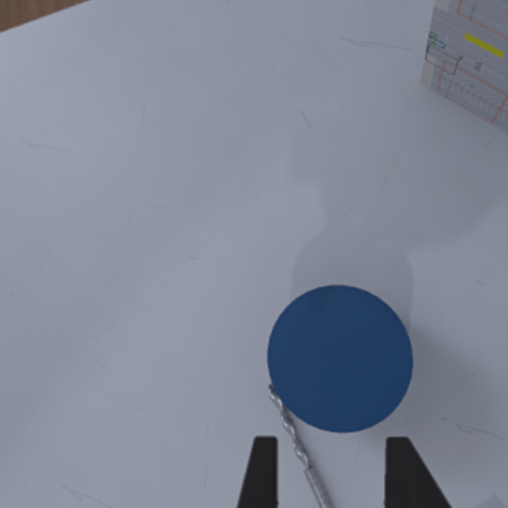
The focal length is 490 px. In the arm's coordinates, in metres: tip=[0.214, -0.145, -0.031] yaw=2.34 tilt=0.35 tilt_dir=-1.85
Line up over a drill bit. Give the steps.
Drill bit: pixel (301, 453)
Spot straight below the gripper: (347, 418)
Gap right in the image ≈ -0.022 m
Gap up in the image ≈ -0.022 m
Image right, in the arm's axes = (cos(yaw), sin(yaw)) = (cos(2.34), sin(2.34)) = (-0.696, 0.718)
Image up, in the arm's axes = (-sin(yaw), cos(yaw)) = (-0.718, -0.696)
Move = gap right * image right + gap up * image up = -0.022 * (-0.696, 0.718) + (-0.022) * (-0.718, -0.696) = (0.031, 0.000) m
Goal = tip + move = (0.214, -0.145) + (0.031, 0.000) = (0.245, -0.145) m
Length of the move = sqrt(0.031^2 + 0.000^2) = 0.031 m
Lined up before the move (within 0.02 m)? 0.031 >= 0.02, so no
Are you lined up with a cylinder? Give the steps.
Cylinder: pixel (339, 359)
Spot straight below the gripper: (347, 418)
Gap right in the image ≈ -0.002 m
Gap up in the image ≈ 0.020 m
Image right, in the arm's axes = (cos(yaw), sin(yaw)) = (cos(2.34), sin(2.34)) = (-0.696, 0.718)
Image up, in the arm's axes = (-sin(yaw), cos(yaw)) = (-0.718, -0.696)
Move = gap right * image right + gap up * image up = -0.002 * (-0.696, 0.718) + 0.020 * (-0.718, -0.696) = (-0.013, -0.015) m
Goal = tip + move = (0.214, -0.145) + (-0.013, -0.015) = (0.201, -0.160) m
Length of the move = sqrt((-0.013)^2 + (-0.015)^2) = 0.01985 m
Lined up (within 0.02 m)? 0.01985 < 0.02, so yes
